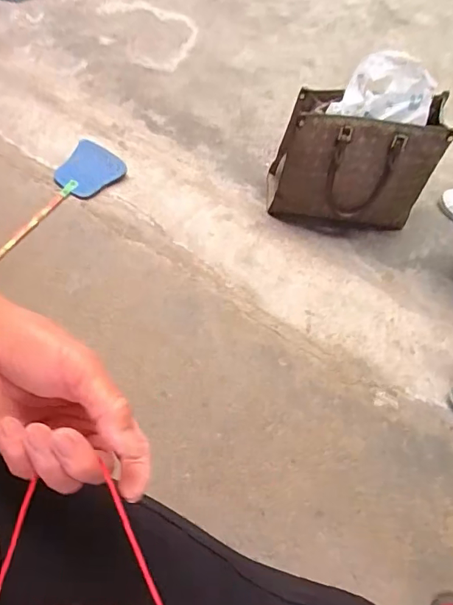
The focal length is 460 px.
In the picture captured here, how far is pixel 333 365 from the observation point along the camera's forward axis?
2.954ft

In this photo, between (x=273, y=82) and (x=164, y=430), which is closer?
(x=164, y=430)

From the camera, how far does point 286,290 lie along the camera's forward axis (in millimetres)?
997

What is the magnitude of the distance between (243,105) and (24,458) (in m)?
1.275

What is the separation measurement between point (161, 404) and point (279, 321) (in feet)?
0.970

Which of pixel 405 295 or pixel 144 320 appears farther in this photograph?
pixel 405 295

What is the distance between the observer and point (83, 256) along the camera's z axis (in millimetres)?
990

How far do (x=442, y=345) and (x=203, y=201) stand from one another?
0.597 meters

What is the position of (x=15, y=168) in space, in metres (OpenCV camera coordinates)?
(-0.491, -0.297, 1.107)

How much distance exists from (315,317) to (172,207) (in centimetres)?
40.4

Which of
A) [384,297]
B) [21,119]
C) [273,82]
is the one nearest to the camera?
[384,297]

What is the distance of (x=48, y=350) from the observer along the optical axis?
241mm

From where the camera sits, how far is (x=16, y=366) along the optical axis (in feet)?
0.786

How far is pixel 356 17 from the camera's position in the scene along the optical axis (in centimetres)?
152.8

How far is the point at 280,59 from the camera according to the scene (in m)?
1.498

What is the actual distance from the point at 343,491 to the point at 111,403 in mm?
640

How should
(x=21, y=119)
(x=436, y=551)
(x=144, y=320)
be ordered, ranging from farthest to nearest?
(x=21, y=119)
(x=144, y=320)
(x=436, y=551)

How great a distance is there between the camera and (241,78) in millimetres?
1406

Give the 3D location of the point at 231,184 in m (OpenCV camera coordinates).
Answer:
(0.006, -0.268, 1.193)

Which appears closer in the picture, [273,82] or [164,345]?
[164,345]

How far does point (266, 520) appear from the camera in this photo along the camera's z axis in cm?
73.3

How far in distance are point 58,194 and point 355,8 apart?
3.448ft

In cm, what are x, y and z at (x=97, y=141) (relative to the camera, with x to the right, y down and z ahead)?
(-32.0, -37.6, 120.0)
